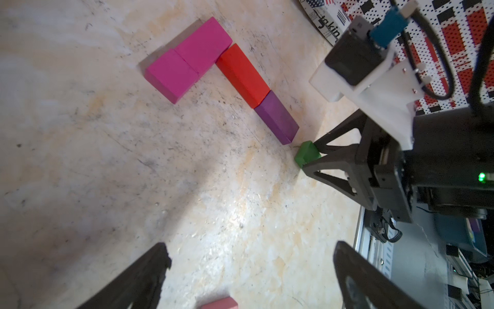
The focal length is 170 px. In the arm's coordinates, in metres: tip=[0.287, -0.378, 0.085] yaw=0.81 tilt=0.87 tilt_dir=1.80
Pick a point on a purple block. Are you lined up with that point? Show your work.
Purple block: pixel (271, 111)
Where the gripper would land if lowered vertically: (205, 229)
Offset right in the image ~ 0.067 m
Offset up in the image ~ 0.116 m
Image right, in the arm's axes = (cos(yaw), sin(yaw)) = (cos(0.81), sin(0.81)) = (0.689, 0.724)
Image up, in the arm's axes = (-sin(yaw), cos(yaw)) = (-0.724, 0.689)
Move = offset right * image right + offset up * image up = 0.067 * (0.689, 0.724) + 0.116 * (-0.724, 0.689) = (-0.038, 0.128) m
New position = tip + move = (0.287, -0.378) + (-0.038, 0.128) = (0.249, -0.250) m
Distance to move = sqrt((-0.038)**2 + 0.128**2) = 0.134 m
Lined up (within 0.02 m)? 0.134 >= 0.02, so no
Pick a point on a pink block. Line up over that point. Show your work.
Pink block: pixel (203, 47)
Where the gripper would land if lowered vertically: (205, 229)
Offset right in the image ~ -0.018 m
Offset up in the image ~ 0.153 m
Image right, in the arm's axes = (cos(yaw), sin(yaw)) = (cos(0.81), sin(0.81)) = (0.689, 0.724)
Image up, in the arm's axes = (-sin(yaw), cos(yaw)) = (-0.724, 0.689)
Move = offset right * image right + offset up * image up = -0.018 * (0.689, 0.724) + 0.153 * (-0.724, 0.689) = (-0.123, 0.092) m
New position = tip + move = (0.287, -0.378) + (-0.123, 0.092) = (0.164, -0.286) m
Distance to move = sqrt((-0.123)**2 + 0.092**2) = 0.154 m
Lined up before the move (within 0.02 m)? 0.154 >= 0.02, so no
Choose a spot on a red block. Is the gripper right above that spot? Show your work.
Red block: pixel (234, 63)
Where the gripper would land if lowered vertically: (205, 229)
Offset right in the image ~ 0.016 m
Offset up in the image ~ 0.152 m
Image right, in the arm's axes = (cos(yaw), sin(yaw)) = (cos(0.81), sin(0.81)) = (0.689, 0.724)
Image up, in the arm's axes = (-sin(yaw), cos(yaw)) = (-0.724, 0.689)
Move = offset right * image right + offset up * image up = 0.016 * (0.689, 0.724) + 0.152 * (-0.724, 0.689) = (-0.099, 0.116) m
New position = tip + move = (0.287, -0.378) + (-0.099, 0.116) = (0.188, -0.262) m
Distance to move = sqrt((-0.099)**2 + 0.116**2) = 0.153 m
Lined up (within 0.02 m)? 0.153 >= 0.02, so no
